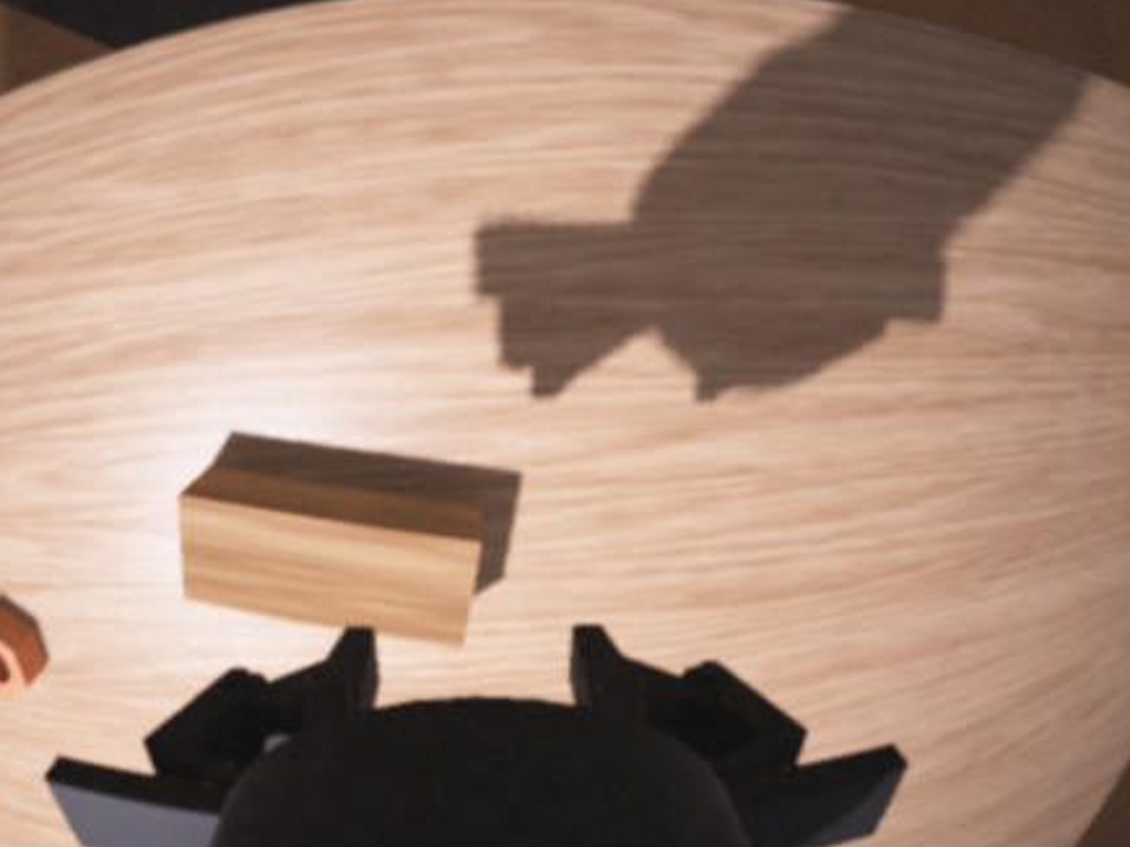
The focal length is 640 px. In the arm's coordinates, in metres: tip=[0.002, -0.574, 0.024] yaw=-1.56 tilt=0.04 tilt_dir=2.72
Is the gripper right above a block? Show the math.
Block: at (328, 554)
Spot straight below the gripper: (475, 500)
Error right in the picture ≈ -0.040 m
Error up in the picture ≈ -0.006 m
Picture right, in the arm's axes = (cos(yaw), sin(yaw)) = (cos(-1.56), sin(-1.56)) = (0.011, -1.000)
Picture up, in the arm's axes = (-sin(yaw), cos(yaw)) = (1.000, 0.011)
Move = error right * picture right + error up * picture up = -0.040 * (0.011, -1.000) + (-0.006) * (1.000, 0.011) = (-0.006, 0.040) m
Target = tip + move = (0.002, -0.574) + (-0.006, 0.040) = (-0.004, -0.534) m
Length of the move = sqrt((-0.006)^2 + 0.040^2) = 0.040 m
Lined up (within 0.02 m)? 0.040 >= 0.02, so no
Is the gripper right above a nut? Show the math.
Nut: at (11, 643)
Spot straight below the gripper: (475, 500)
Error right in the picture ≈ -0.182 m
Error up in the picture ≈ -0.059 m
Picture right, in the arm's axes = (cos(yaw), sin(yaw)) = (cos(-1.56), sin(-1.56)) = (0.011, -1.000)
Picture up, in the arm's axes = (-sin(yaw), cos(yaw)) = (1.000, 0.011)
Move = error right * picture right + error up * picture up = -0.182 * (0.011, -1.000) + (-0.059) * (1.000, 0.011) = (-0.061, 0.181) m
Target = tip + move = (0.002, -0.574) + (-0.061, 0.181) = (-0.059, -0.393) m
Length of the move = sqrt((-0.061)^2 + 0.181^2) = 0.191 m
Lined up (within 0.02 m)? 0.191 >= 0.02, so no
